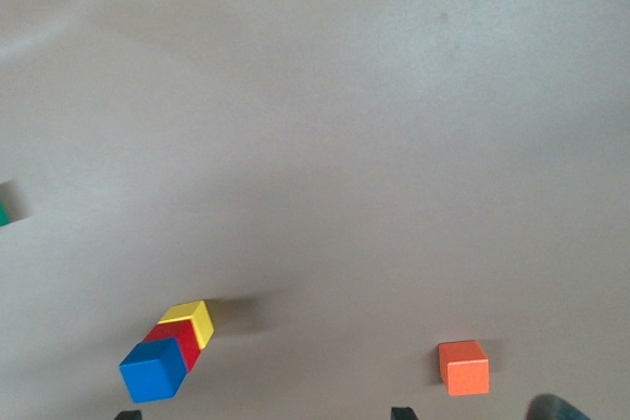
A grasp on the orange cube requires a jaw opening of about 5.7cm.
Comparing how far the blue block at (153,369) and the orange cube are from the camera, the farther is the orange cube.
The physical width of the blue block at (153,369) comes out to 6.5cm.
